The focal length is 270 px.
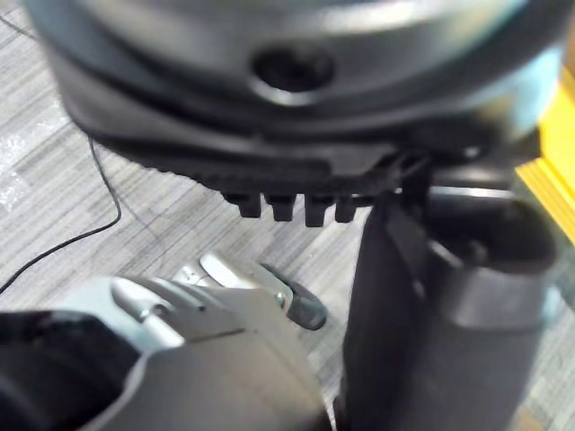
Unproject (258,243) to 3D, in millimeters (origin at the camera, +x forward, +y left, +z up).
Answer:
(631, 97, -32)

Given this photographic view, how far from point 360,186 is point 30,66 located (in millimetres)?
813

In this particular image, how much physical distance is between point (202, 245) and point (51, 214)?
0.313 m

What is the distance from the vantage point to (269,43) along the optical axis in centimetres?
4.0

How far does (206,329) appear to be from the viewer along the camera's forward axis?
0.249ft

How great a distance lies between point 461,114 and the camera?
0.044 meters

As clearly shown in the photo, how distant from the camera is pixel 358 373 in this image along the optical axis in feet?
0.234

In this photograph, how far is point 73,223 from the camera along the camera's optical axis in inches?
22.51

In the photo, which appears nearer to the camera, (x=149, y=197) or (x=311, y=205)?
(x=311, y=205)

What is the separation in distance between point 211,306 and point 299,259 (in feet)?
1.831

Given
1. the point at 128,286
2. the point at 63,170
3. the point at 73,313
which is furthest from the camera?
the point at 63,170

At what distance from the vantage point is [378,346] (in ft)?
0.204

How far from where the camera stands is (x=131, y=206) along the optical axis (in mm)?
588

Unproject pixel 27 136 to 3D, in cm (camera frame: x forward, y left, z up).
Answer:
(54.7, 56.4, 19.6)

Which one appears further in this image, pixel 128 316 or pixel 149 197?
pixel 149 197

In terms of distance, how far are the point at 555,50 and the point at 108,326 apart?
0.101m

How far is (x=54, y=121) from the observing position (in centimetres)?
55.4

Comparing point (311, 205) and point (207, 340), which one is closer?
point (207, 340)

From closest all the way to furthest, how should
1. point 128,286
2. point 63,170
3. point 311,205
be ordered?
point 128,286 < point 311,205 < point 63,170

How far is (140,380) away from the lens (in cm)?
5.5

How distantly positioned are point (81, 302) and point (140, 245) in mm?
598

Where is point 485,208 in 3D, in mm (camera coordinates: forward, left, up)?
(52, -36, 4)

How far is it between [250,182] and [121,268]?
0.652 metres
